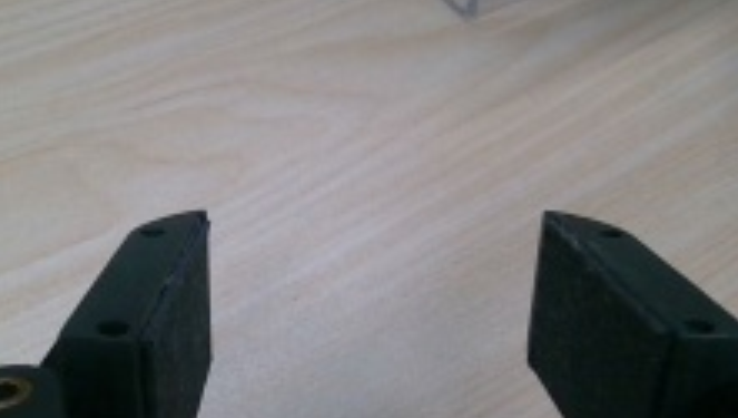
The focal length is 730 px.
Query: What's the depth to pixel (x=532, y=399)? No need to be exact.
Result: about 14 centimetres
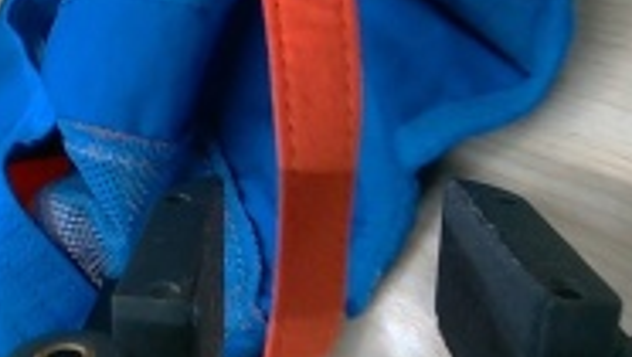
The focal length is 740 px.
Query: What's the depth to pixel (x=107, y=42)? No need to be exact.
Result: about 16 centimetres
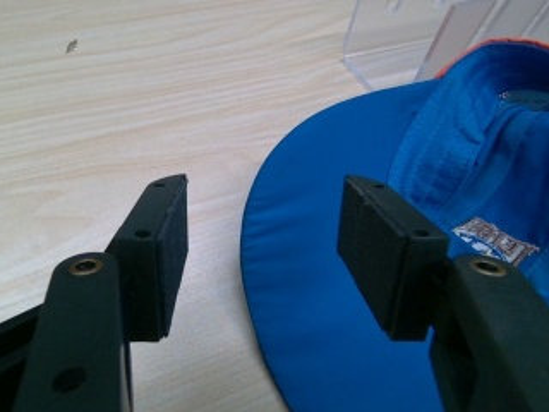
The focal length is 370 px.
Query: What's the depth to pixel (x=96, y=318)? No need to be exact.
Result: about 6 centimetres
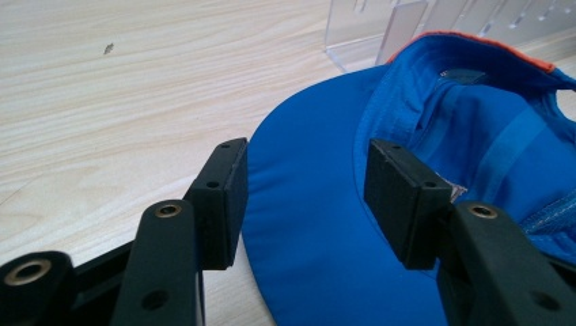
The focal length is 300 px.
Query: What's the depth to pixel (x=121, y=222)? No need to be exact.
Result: about 16 centimetres
